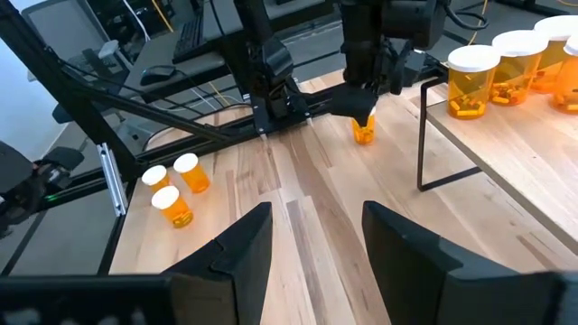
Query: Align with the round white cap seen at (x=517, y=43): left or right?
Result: Right
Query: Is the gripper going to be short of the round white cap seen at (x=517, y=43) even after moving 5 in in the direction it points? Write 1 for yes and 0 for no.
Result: 1
